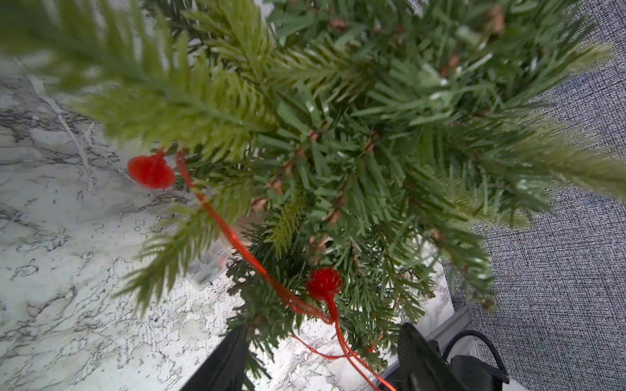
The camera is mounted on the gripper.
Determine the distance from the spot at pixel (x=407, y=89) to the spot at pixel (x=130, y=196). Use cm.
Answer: It comes to 30.4 centimetres.
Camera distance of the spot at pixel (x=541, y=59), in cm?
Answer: Estimated at 9.4 centimetres.
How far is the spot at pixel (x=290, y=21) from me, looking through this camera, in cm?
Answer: Maybe 8.7 centimetres.
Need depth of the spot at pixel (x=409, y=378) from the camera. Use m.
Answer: That's 0.064 metres.
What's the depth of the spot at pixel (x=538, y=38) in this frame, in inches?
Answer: The camera is 3.4 inches from the spot at pixel (x=538, y=38).
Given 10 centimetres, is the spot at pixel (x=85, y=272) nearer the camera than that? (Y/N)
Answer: N
